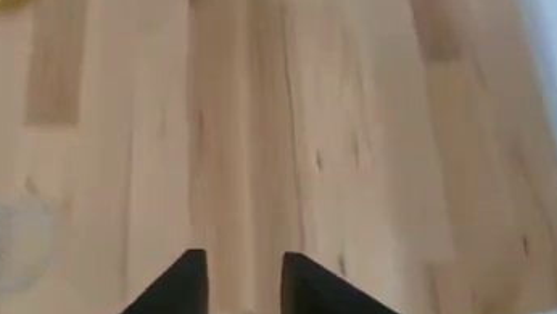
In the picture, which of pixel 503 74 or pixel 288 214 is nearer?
pixel 288 214

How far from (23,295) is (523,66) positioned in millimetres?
390

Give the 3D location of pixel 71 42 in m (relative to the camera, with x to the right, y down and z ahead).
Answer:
(-0.170, -0.094, 0.414)

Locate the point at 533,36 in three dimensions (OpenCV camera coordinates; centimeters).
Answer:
(10.6, -5.1, 24.3)

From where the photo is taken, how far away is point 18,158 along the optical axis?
1.223ft

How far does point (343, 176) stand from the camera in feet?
1.226

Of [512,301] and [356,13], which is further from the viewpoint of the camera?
[356,13]

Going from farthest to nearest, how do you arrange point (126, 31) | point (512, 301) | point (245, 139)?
point (126, 31) → point (245, 139) → point (512, 301)

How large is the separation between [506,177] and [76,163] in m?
0.300

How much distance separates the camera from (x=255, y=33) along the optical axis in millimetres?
419

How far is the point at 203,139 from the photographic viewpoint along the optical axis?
38.3cm

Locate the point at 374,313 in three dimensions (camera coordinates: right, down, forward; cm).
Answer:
(1.3, 2.2, 7.7)

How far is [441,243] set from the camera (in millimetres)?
357

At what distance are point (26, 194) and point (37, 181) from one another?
0.012m

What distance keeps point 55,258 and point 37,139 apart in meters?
0.096

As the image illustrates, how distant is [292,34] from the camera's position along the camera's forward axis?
0.418 meters

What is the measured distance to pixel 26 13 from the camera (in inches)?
16.70

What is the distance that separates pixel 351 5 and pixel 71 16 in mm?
228

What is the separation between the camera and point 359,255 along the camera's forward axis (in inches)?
13.89

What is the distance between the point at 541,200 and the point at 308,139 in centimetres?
15.6

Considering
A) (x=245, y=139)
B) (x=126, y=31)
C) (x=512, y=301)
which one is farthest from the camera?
(x=126, y=31)

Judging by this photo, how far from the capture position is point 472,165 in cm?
37.9

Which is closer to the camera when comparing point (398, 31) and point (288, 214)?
point (288, 214)
